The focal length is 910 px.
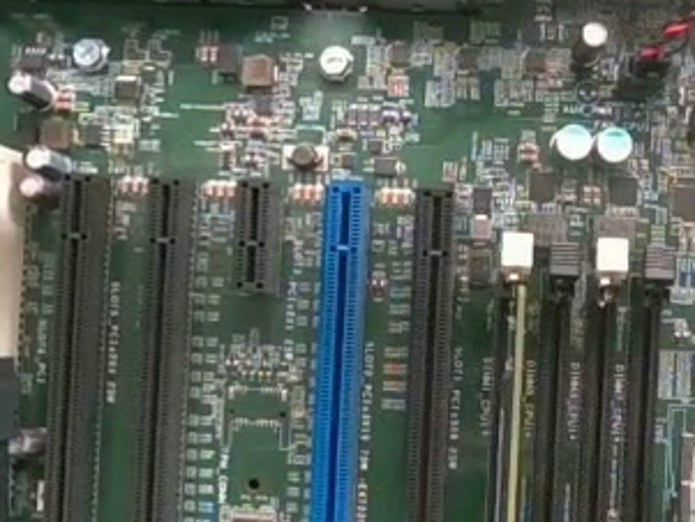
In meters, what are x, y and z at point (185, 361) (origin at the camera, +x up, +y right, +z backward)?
(-0.023, -0.037, -0.216)

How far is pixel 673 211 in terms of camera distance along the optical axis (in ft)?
0.668

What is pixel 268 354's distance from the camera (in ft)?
0.708

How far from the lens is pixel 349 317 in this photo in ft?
0.668

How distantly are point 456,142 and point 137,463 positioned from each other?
0.103 metres

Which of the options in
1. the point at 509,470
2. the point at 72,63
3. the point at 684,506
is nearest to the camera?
the point at 684,506

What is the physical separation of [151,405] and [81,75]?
81 millimetres

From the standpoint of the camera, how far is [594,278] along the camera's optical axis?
0.201 m

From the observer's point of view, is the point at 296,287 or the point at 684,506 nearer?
the point at 684,506

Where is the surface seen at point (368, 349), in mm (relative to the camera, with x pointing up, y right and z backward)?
(-21, 5, -212)

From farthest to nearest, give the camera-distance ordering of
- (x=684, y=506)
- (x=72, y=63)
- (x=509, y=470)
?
(x=72, y=63)
(x=509, y=470)
(x=684, y=506)

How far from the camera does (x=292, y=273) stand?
0.709 ft

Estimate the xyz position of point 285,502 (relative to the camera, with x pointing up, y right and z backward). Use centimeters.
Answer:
(-5.6, -1.4, -21.3)

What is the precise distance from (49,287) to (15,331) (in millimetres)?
13

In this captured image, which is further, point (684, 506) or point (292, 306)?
point (292, 306)

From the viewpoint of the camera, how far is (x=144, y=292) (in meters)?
0.218

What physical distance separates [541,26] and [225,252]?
3.59 inches

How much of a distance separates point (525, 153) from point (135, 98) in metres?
0.093

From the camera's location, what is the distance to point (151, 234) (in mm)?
212

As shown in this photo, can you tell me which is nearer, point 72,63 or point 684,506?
point 684,506

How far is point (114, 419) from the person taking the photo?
0.220 meters

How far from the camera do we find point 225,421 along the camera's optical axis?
0.216 metres
